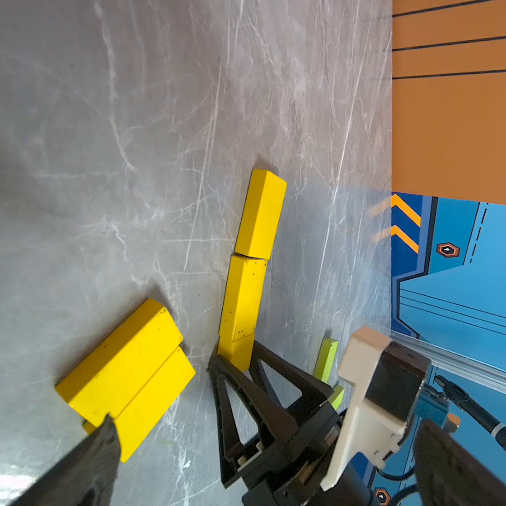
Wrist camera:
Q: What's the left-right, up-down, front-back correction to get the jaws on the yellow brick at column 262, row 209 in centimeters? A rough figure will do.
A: 0 centimetres to the left, 2 centimetres up and 15 centimetres forward
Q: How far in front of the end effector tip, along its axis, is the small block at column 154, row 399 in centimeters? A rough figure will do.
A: 6 centimetres
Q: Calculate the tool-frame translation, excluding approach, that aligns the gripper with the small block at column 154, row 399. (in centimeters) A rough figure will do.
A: 7 centimetres to the left and 6 centimetres down
